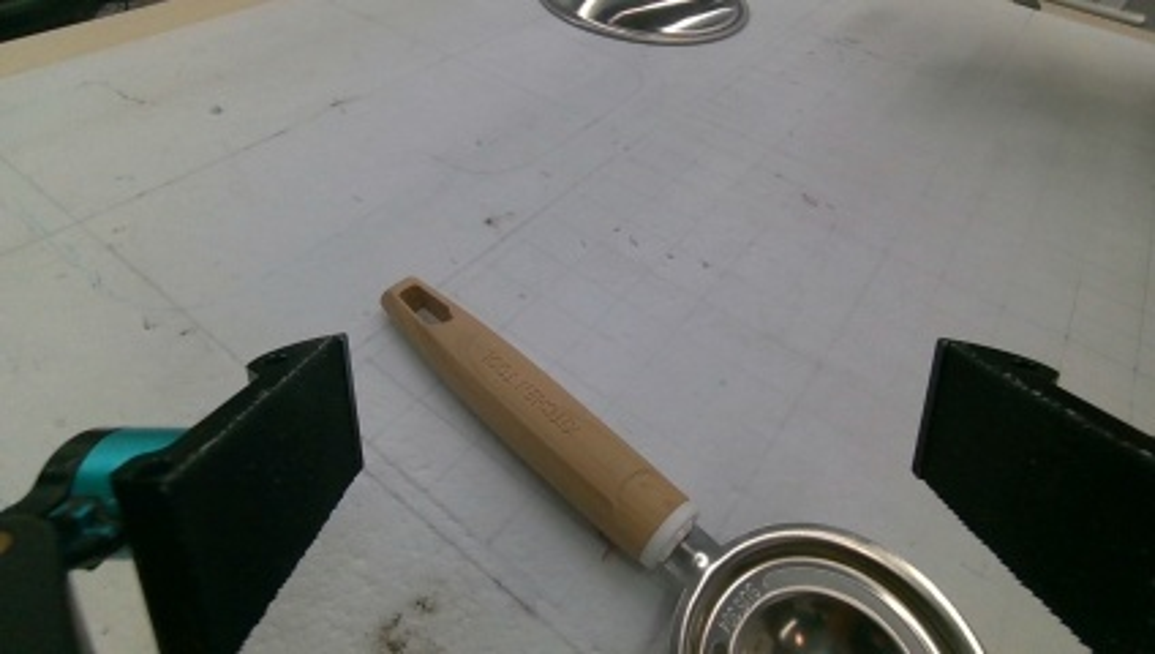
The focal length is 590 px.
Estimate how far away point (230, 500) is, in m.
0.063
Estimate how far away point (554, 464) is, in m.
0.158
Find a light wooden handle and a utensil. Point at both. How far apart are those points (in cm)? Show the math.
Light wooden handle: pixel (600, 472), depth ≈ 15.3 cm
Utensil: pixel (799, 589), depth ≈ 14.6 cm
Gap across the image ≈ 5.6 cm
Depth gap = 15.3 - 14.6 = 0.7 cm
Total distance = sqrt(gap across the image^2 + depth gap^2) = sqrt(5.6^2 + 0.7^2) = 5.6 cm
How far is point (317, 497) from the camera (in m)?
0.081
